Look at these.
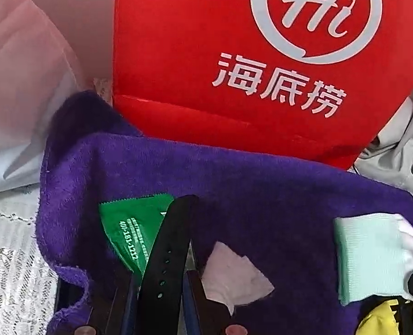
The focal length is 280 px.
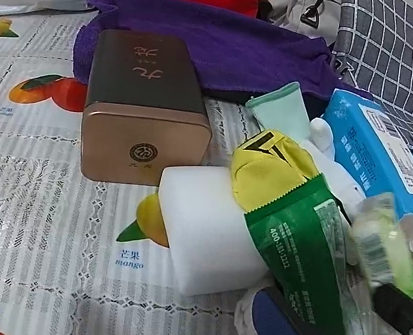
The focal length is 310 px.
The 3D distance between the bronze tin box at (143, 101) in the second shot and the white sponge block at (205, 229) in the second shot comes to three inches.
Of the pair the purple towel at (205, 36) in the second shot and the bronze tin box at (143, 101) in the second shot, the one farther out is the purple towel.
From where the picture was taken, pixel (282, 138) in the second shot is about eleven inches away.
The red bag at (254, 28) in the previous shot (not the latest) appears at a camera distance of six inches.
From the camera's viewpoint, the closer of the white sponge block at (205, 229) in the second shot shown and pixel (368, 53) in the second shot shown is the white sponge block at (205, 229) in the second shot shown.
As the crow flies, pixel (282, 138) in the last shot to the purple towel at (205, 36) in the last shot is nine inches.
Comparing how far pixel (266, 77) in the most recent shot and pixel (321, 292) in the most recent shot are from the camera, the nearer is pixel (321, 292) in the most recent shot.
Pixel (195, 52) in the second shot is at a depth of fifteen inches.
